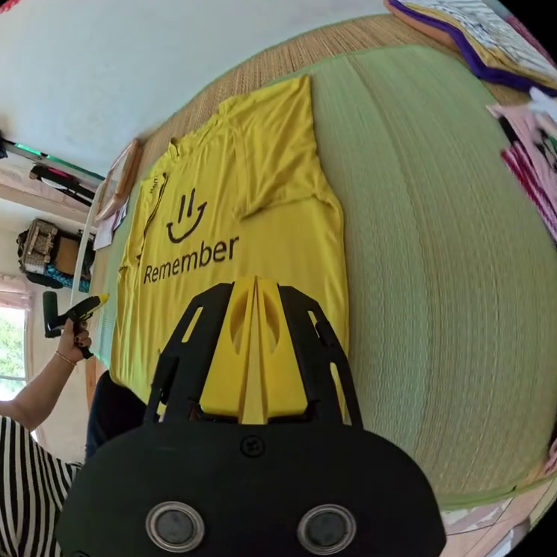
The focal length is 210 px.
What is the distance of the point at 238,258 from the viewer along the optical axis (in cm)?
33.5

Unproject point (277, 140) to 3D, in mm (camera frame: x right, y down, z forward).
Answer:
(4, -239, 322)

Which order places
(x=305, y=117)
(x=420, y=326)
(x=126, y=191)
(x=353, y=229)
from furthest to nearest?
(x=126, y=191) > (x=305, y=117) > (x=353, y=229) > (x=420, y=326)

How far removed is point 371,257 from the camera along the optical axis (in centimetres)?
23.3

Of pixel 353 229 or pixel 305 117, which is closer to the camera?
pixel 353 229

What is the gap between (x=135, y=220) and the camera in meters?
0.591

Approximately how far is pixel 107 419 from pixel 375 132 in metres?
0.993

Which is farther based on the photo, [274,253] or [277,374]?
[274,253]

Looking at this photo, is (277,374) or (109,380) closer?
(277,374)

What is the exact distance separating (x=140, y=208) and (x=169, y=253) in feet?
1.026

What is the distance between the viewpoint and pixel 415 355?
0.187 m

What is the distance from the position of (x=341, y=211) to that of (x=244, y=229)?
0.162 meters

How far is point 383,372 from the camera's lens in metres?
0.201

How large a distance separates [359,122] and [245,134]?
0.242 metres

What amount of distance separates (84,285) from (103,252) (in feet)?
5.882

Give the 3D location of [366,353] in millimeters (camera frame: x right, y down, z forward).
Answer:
(100, 81, 215)

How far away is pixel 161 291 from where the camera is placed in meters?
0.446

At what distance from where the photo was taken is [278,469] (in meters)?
0.039

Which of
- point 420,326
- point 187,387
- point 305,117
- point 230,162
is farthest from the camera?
point 230,162

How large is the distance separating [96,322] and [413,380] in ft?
3.594

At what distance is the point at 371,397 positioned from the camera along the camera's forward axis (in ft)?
0.655

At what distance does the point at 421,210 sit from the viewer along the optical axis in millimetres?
210

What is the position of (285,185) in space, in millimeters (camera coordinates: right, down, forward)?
(13, -139, 299)
